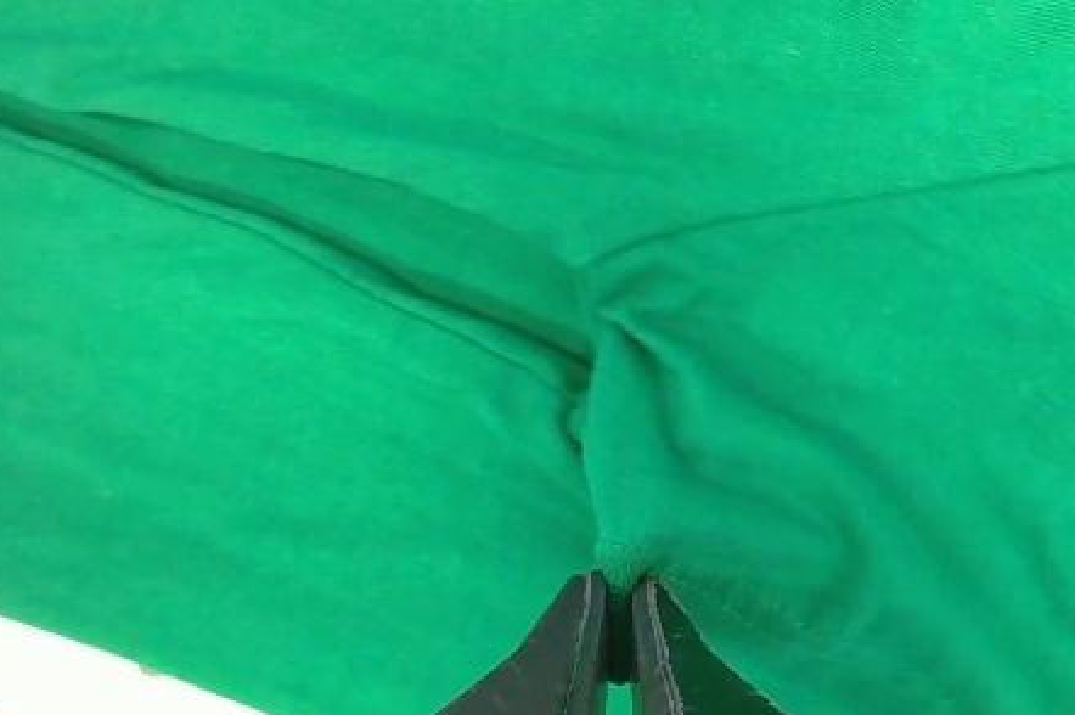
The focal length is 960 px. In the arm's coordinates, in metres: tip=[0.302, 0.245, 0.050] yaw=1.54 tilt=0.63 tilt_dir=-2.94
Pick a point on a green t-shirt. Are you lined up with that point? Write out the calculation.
Green t-shirt: at (339, 266)
Going straight down, the gripper lands at: (630, 564)
Error right in the image ≈ -0.056 m
Error up in the image ≈ 0.049 m
Image right, in the arm's axes = (cos(yaw), sin(yaw)) = (cos(1.54), sin(1.54)) = (0.031, 1.000)
Image up, in the arm's axes = (-sin(yaw), cos(yaw)) = (-1.000, 0.031)
Move = error right × image right + error up × image up = -0.056 × (0.031, 1.000) + 0.049 × (-1.000, 0.031) = (-0.051, -0.054) m
Target = tip + move = (0.302, 0.245) + (-0.051, -0.054) = (0.251, 0.191) m
Length of the move = √((-0.051)² + (-0.054)²) = 0.074 m
Lined up (within 0.02 m)? 0.074 ≥ 0.02, so no
